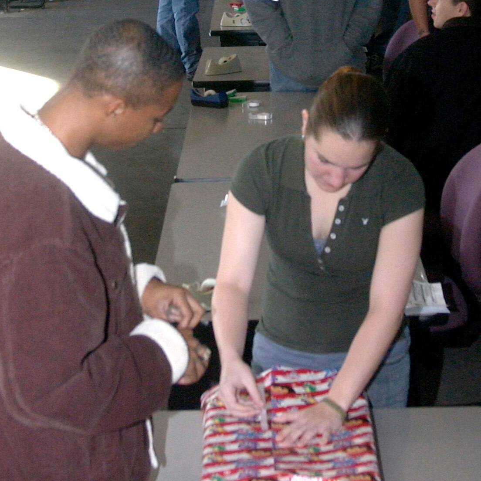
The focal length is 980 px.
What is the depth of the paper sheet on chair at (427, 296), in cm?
251.2
